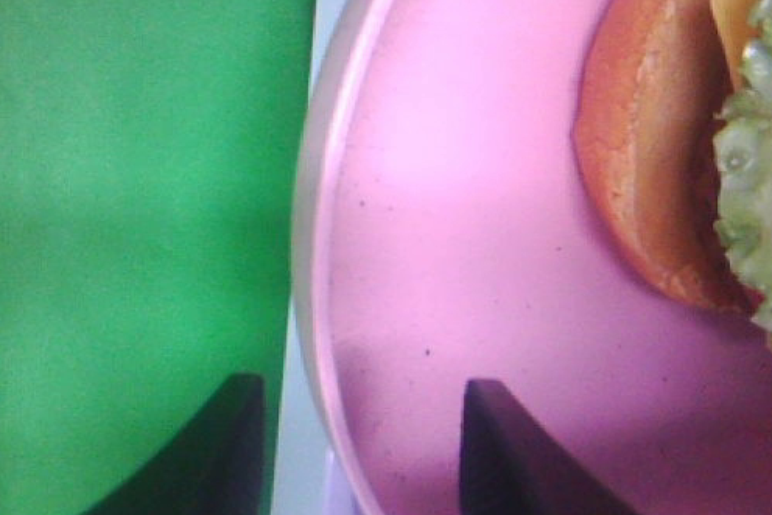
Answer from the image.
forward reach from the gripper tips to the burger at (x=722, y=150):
4.9 cm
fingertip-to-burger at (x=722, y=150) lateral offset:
right by 7.1 cm
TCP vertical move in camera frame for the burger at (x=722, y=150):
up
